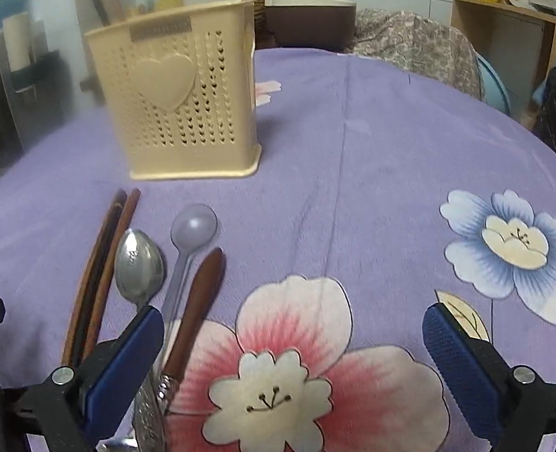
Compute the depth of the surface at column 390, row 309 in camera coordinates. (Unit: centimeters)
17.9 cm
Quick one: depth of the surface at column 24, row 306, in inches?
7.4 in
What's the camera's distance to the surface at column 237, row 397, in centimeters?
14.6 cm
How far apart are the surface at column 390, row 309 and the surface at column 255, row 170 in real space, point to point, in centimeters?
17.6 cm
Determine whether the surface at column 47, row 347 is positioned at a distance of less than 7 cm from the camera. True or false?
false
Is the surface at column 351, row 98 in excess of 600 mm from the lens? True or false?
false
